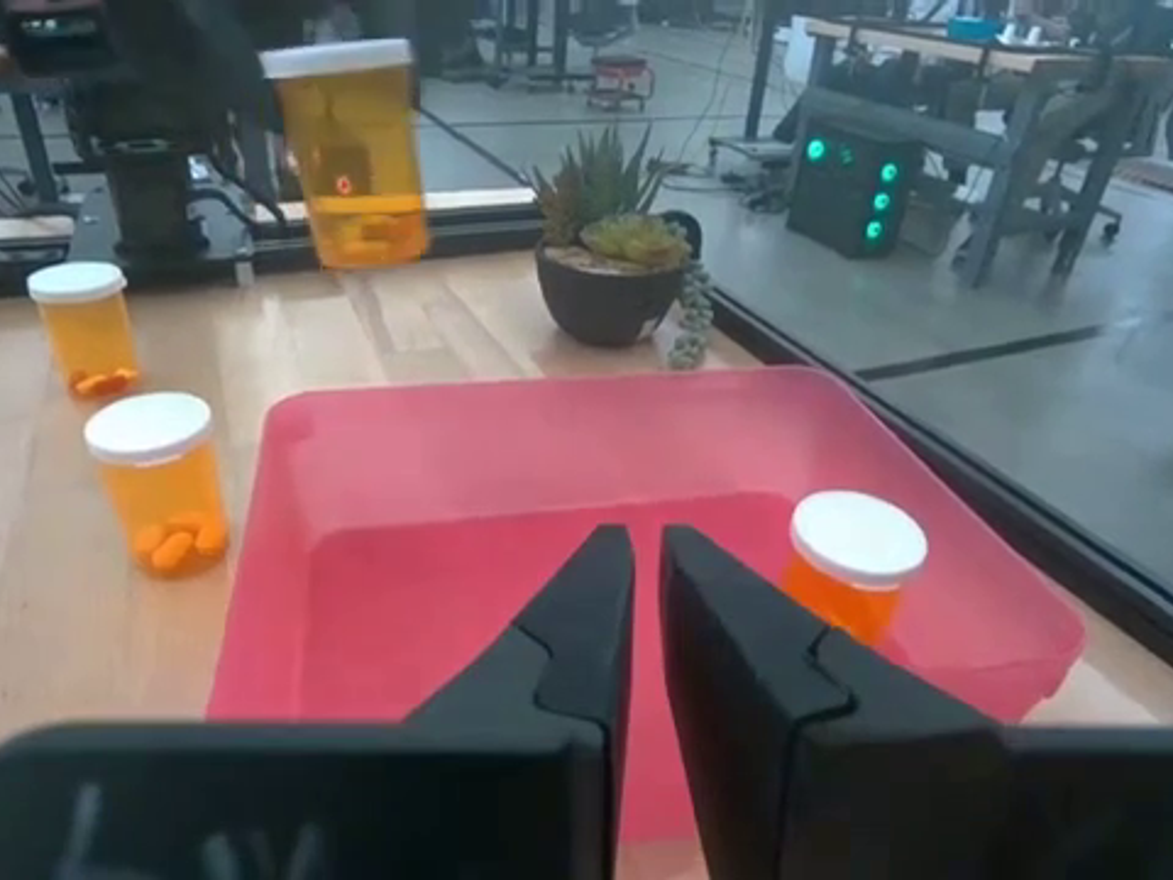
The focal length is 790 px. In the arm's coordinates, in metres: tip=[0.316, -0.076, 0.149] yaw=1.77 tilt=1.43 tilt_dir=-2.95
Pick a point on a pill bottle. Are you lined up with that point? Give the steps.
Pill bottle: at (150, 431)
Spot straight below the gripper: below the image
Error right in the image ≈ -0.168 m
Error up in the image ≈ 0.177 m
Image right, in the arm's axes = (cos(yaw), sin(yaw)) = (cos(1.77), sin(1.77)) = (-0.198, 0.980)
Image up, in the arm's axes = (-sin(yaw), cos(yaw)) = (-0.980, -0.198)
Move = error right × image right + error up × image up = -0.168 × (-0.198, 0.980) + 0.177 × (-0.980, -0.198) = (-0.140, -0.200) m
Goal = tip + move = (0.316, -0.076) + (-0.140, -0.200) = (0.176, -0.276) m
Length of the move = √((-0.140)² + (-0.200)²) = 0.244 m
Lined up (within 0.02 m)? 0.244 ≥ 0.02, so no
